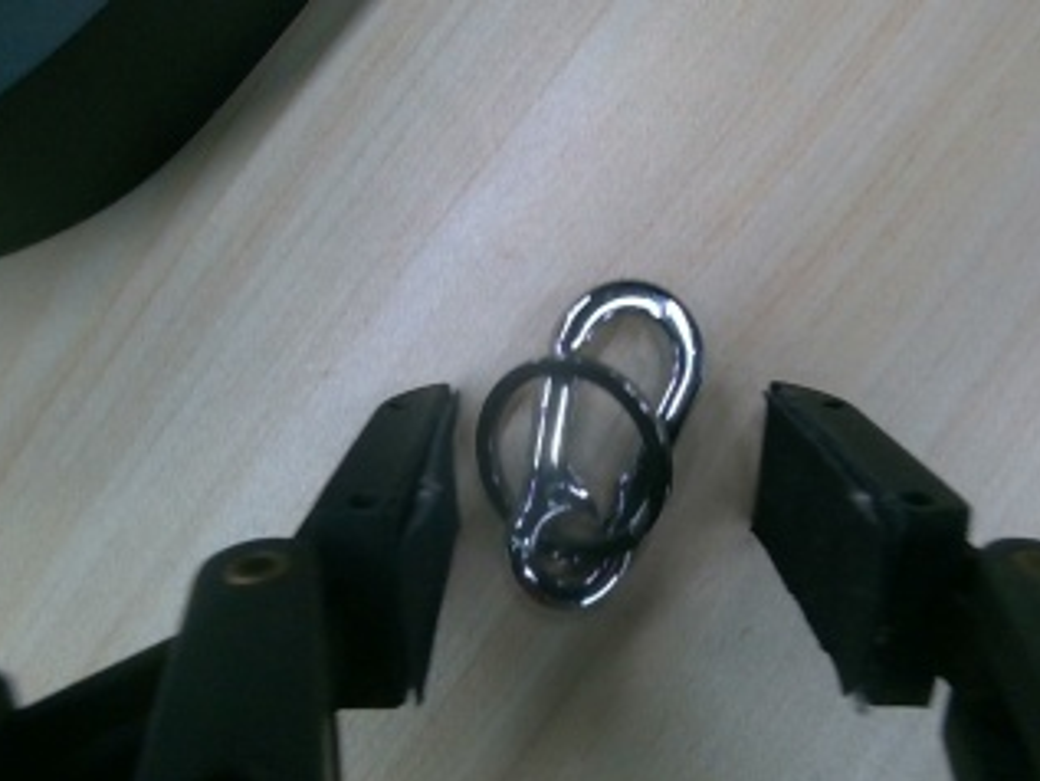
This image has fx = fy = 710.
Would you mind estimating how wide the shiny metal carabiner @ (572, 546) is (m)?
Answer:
About 0.030 meters across.
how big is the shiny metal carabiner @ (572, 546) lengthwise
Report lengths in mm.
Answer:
I'd put the shiny metal carabiner @ (572, 546) at 48 millimeters.
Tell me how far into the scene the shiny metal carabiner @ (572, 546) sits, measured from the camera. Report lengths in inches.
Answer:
It's roughly 4.3 inches from the lens.
